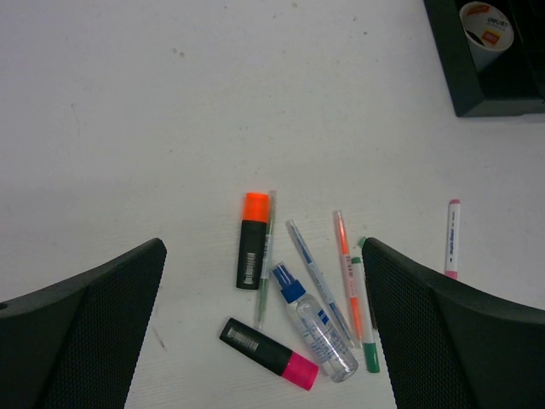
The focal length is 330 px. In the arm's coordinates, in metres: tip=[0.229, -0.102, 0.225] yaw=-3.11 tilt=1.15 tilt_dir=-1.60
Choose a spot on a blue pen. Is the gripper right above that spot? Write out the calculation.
Blue pen: pixel (317, 276)
Where the gripper would land: (239, 291)
Gap right in the picture: about 0.085 m
Gap up in the picture: about 0.017 m
Picture right, in the arm's axes = (cos(yaw), sin(yaw)) = (cos(-3.11), sin(-3.11)) = (-1.000, -0.032)
Picture up, in the arm's axes = (-sin(yaw), cos(yaw)) = (0.032, -1.000)
Move = gap right * picture right + gap up * picture up = 0.085 * (-1.000, -0.032) + 0.017 * (0.032, -1.000) = (-0.084, -0.020) m
New position = tip + move = (0.229, -0.102) + (-0.084, -0.020) = (0.145, -0.122) m
Length of the move = sqrt((-0.084)^2 + (-0.020)^2) = 0.086 m
Lined up (within 0.02 m)? 0.086 >= 0.02, so no
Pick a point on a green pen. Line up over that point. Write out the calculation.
Green pen: pixel (264, 283)
Where the gripper would land: (239, 291)
Gap right in the picture: about 0.026 m
Gap up in the picture: about 0.009 m
Picture right, in the arm's axes = (cos(yaw), sin(yaw)) = (cos(-3.11), sin(-3.11)) = (-1.000, -0.032)
Picture up, in the arm's axes = (-sin(yaw), cos(yaw)) = (0.032, -1.000)
Move = gap right * picture right + gap up * picture up = 0.026 * (-1.000, -0.032) + 0.009 * (0.032, -1.000) = (-0.026, -0.010) m
New position = tip + move = (0.229, -0.102) + (-0.026, -0.010) = (0.203, -0.112) m
Length of the move = sqrt((-0.026)^2 + (-0.010)^2) = 0.028 m
Lined up before the move (within 0.02 m)? 0.028 >= 0.02, so no
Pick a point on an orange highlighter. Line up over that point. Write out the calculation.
Orange highlighter: pixel (339, 223)
Where the gripper would land: (239, 291)
Gap right in the picture: about 0.113 m
Gap up in the picture: about 0.077 m
Picture right, in the arm's axes = (cos(yaw), sin(yaw)) = (cos(-3.11), sin(-3.11)) = (-1.000, -0.032)
Picture up, in the arm's axes = (-sin(yaw), cos(yaw)) = (0.032, -1.000)
Move = gap right * picture right + gap up * picture up = 0.113 * (-1.000, -0.032) + 0.077 * (0.032, -1.000) = (-0.111, -0.081) m
New position = tip + move = (0.229, -0.102) + (-0.111, -0.081) = (0.118, -0.183) m
Length of the move = sqrt((-0.111)^2 + (-0.081)^2) = 0.137 m
Lined up before the move (within 0.02 m)? 0.137 >= 0.02, so no
